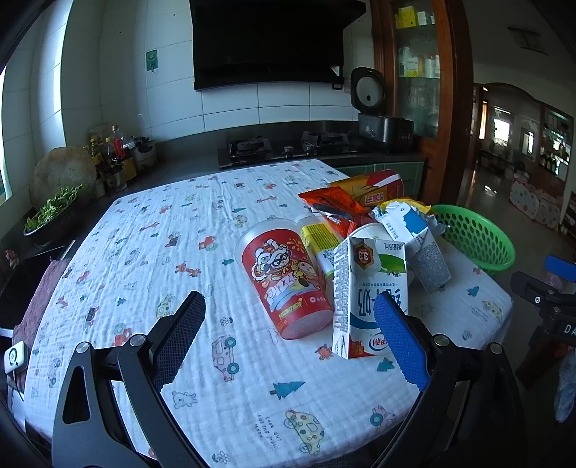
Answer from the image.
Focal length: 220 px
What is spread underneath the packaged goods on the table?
A patterned tablecloth.
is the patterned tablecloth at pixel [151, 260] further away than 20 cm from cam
Yep
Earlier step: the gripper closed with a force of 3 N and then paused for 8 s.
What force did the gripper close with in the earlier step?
The gripper closed with a force of 3 N.
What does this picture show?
It shows a kitchen with packaged goods and a green basket on a table with a patterned cloth, and a black gripper in the foreground.
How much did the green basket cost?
Can't tell from the photo.
